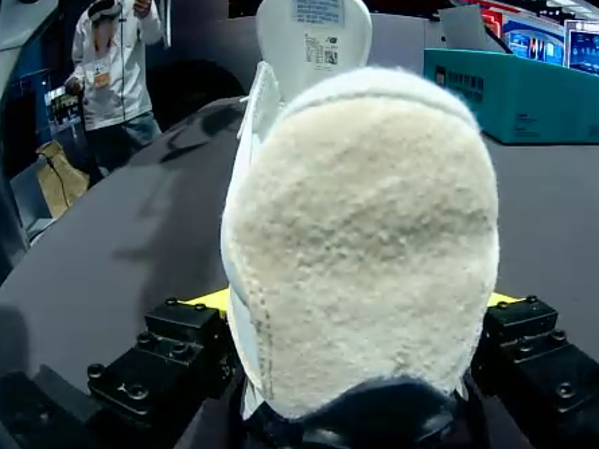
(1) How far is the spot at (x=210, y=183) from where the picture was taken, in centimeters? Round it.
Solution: Estimated at 31 centimeters.
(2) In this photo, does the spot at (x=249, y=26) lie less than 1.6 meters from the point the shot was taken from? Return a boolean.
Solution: false
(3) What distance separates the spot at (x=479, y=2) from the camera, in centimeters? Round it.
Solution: Around 368 centimeters.
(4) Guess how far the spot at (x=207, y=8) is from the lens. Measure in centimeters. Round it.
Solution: Close to 196 centimeters.
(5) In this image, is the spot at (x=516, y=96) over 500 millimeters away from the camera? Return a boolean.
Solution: false
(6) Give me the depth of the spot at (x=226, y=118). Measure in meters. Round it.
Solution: It's about 0.59 meters away.
